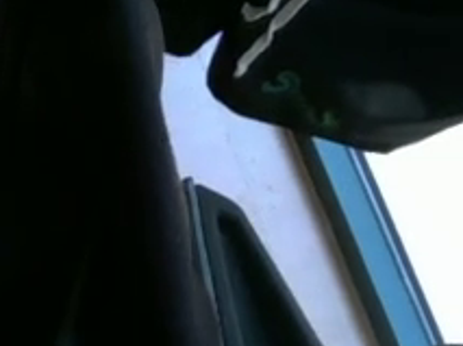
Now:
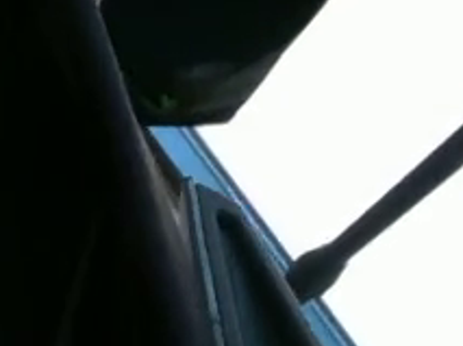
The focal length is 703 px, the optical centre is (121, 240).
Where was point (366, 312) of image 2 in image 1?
out of view
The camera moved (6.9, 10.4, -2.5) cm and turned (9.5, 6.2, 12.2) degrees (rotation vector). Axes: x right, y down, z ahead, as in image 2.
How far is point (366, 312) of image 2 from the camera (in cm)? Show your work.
In image 1: out of view, so can't triangulate
Depth by eye ≈ 148.4 cm
